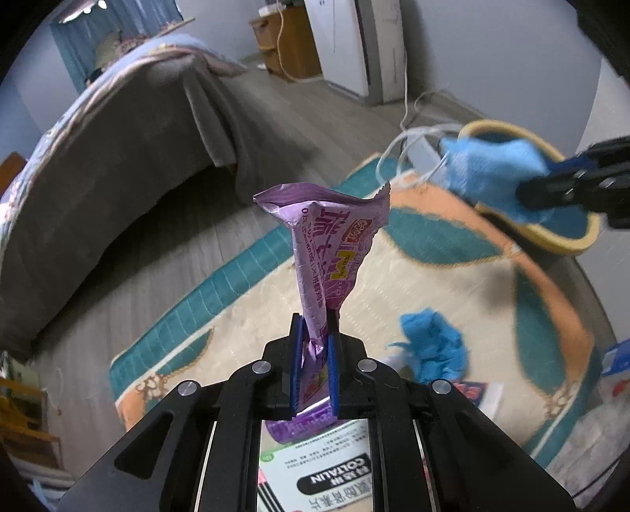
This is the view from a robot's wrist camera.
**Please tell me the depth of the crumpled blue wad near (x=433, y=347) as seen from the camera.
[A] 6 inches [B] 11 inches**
[A] 6 inches

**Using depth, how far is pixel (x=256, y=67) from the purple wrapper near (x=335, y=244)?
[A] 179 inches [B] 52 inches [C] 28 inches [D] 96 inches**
[D] 96 inches

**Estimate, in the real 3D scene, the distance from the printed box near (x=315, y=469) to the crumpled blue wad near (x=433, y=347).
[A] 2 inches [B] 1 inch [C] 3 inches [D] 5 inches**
[D] 5 inches

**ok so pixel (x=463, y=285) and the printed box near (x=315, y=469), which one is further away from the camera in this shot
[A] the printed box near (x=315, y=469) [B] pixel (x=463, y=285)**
[B] pixel (x=463, y=285)

